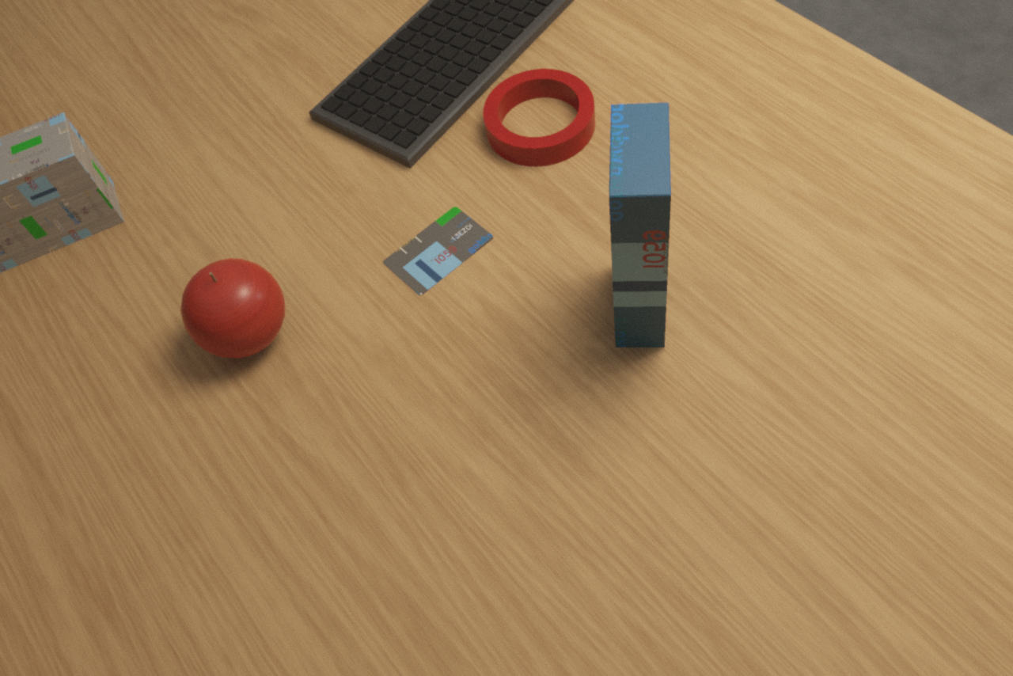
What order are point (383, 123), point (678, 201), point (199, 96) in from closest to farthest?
1. point (678, 201)
2. point (383, 123)
3. point (199, 96)

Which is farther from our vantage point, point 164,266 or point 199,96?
point 199,96

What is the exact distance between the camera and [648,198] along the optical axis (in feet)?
1.853

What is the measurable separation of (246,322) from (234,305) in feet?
0.053

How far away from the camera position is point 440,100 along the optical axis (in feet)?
2.851

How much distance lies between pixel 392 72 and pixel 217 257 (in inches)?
10.02

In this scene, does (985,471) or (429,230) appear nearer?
(985,471)

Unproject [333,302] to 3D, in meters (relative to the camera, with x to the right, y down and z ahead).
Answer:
(-0.148, -0.030, 0.776)

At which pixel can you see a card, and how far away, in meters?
[438,250], 0.792 meters

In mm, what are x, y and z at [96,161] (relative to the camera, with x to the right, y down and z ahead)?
(-388, -168, 859)

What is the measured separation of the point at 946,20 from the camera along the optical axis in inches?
82.10

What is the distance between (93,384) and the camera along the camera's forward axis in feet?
2.498

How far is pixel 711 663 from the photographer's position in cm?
58.2

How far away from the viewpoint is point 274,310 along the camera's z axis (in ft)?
2.368

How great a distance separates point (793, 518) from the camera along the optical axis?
24.64 inches

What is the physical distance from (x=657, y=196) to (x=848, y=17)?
184.8 centimetres

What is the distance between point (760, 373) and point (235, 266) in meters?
0.417

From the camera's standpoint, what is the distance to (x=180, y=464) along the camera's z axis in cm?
71.0
